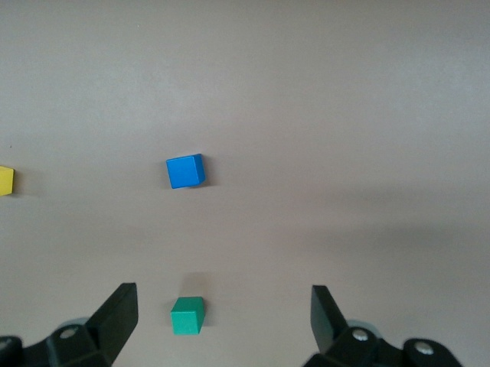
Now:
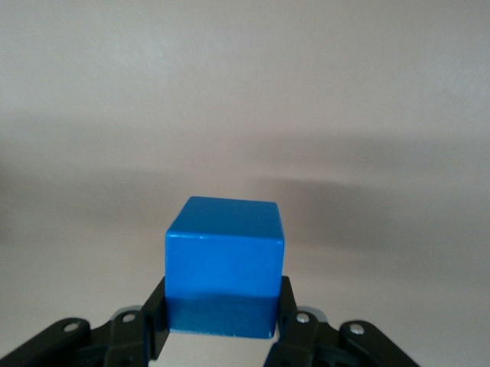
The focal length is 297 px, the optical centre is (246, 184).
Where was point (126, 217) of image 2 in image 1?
[117, 168]
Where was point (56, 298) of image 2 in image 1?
[74, 231]
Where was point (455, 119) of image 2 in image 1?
[299, 87]
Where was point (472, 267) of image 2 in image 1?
[332, 179]
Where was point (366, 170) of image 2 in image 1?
[255, 122]
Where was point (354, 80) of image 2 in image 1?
[239, 71]
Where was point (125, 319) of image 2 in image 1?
on the gripper
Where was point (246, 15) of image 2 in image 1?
[176, 42]
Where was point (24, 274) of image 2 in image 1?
[53, 216]
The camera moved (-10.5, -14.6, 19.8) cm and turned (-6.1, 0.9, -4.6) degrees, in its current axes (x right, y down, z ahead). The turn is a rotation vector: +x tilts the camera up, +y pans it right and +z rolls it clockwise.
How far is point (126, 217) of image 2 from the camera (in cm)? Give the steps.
Match in image 1: (117, 168)
Lens distortion: small
Without the rotation = (117, 168) rotated by (6.1, -0.9, 4.6) degrees = (113, 125)
Parallax in y = 125 − 217 = -92 px
Pixels from centre = 125 − 184 = -59 px
Depth = (focal length × move down − pixels from centre × move ahead) ÷ parallax = (297 × (-14.6) − (-59) × 19.8) ÷ (-92) = (-4336.2 − (-1168.2)) ÷ (-92) = -3168 ÷ (-92) = 34.4 cm
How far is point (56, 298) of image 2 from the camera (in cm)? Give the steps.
Match in image 1: (74, 231)
Lens distortion: small
Without the rotation = (74, 231) rotated by (6.1, -0.9, 4.6) degrees = (67, 185)
Parallax in y = 185 − 298 = -113 px
Pixels from centre = 185 − 184 = 1 px
Depth = (focal length × move down − pixels from centre × move ahead) ÷ parallax = (297 × (-14.6) − 1 × 19.8) ÷ (-113) = (-4336.2 − 19.8) ÷ (-113) = -4356 ÷ (-113) = 38.5 cm
